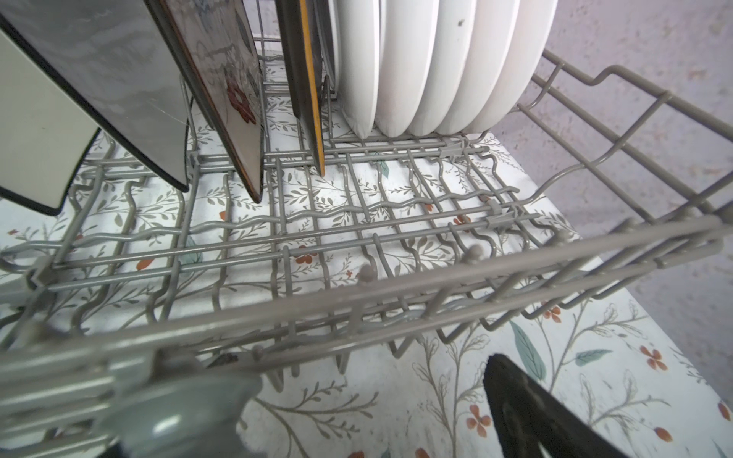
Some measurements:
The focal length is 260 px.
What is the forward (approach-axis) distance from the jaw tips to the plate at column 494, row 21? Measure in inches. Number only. 5
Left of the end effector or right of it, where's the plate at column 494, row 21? right
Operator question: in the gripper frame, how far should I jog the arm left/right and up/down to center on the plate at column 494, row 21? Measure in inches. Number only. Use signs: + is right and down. [3, -5]
